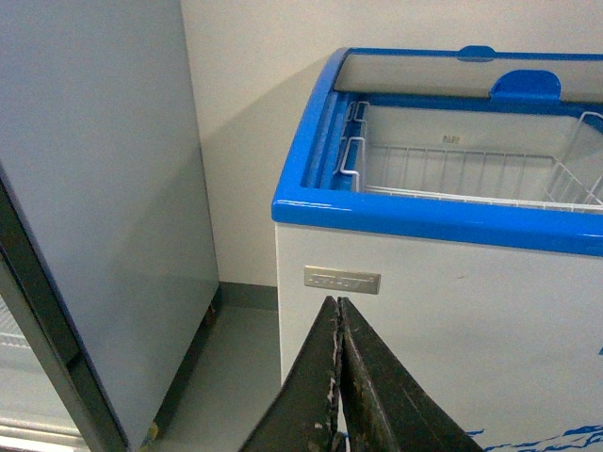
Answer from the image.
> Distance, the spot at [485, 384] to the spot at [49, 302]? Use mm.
Around 559 mm, point to point.
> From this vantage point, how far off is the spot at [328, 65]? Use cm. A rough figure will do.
About 60 cm.
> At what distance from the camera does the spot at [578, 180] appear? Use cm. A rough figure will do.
It's about 67 cm away.
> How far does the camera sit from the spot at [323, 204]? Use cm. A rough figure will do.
32 cm from the camera.
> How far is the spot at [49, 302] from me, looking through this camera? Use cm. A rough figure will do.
The depth is 51 cm.
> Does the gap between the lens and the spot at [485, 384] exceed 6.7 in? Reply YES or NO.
YES
